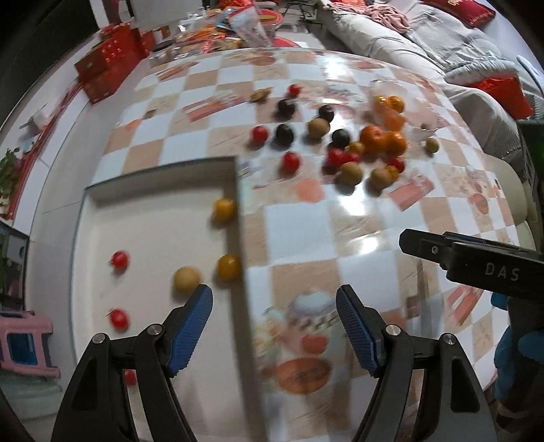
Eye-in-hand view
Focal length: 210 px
[request] Estimate the depth separation of point (436, 218) relative to point (148, 268). I need it in centimetres. Reply in plain English.
[reply] The depth gap between point (148, 268) and the farther point (436, 218) is 3.1 cm.
[request] Estimate the depth separation of point (184, 100) relative to point (118, 240). I need it in centimetres. Reply in plain English.
[reply] The depth gap between point (118, 240) and the farther point (184, 100) is 8.6 cm.
[request] Estimate the depth separation of point (359, 149) relative to point (363, 388). I need it in centimetres. Reply in plain English.
[reply] The depth gap between point (363, 388) and the farther point (359, 149) is 7.2 cm.
